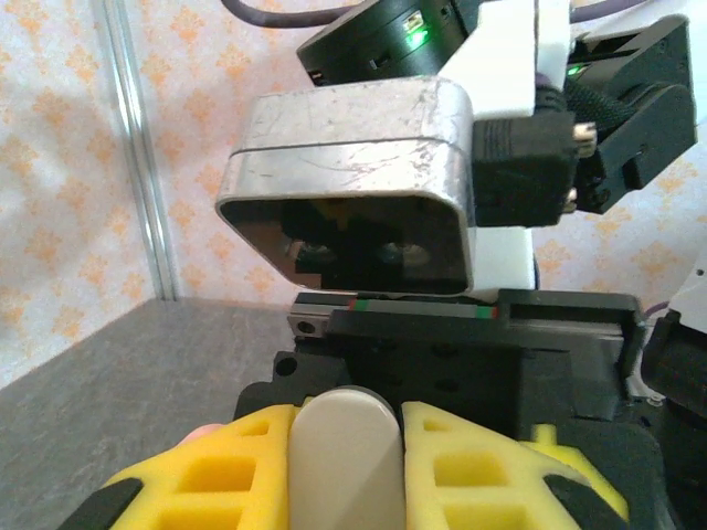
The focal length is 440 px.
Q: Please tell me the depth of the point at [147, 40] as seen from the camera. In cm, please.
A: 70.8
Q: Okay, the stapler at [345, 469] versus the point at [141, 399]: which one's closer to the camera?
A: stapler at [345, 469]
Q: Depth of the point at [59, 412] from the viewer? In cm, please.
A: 51.3
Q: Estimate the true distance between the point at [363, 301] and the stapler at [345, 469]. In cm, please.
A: 5.9
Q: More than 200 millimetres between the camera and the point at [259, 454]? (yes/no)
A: no
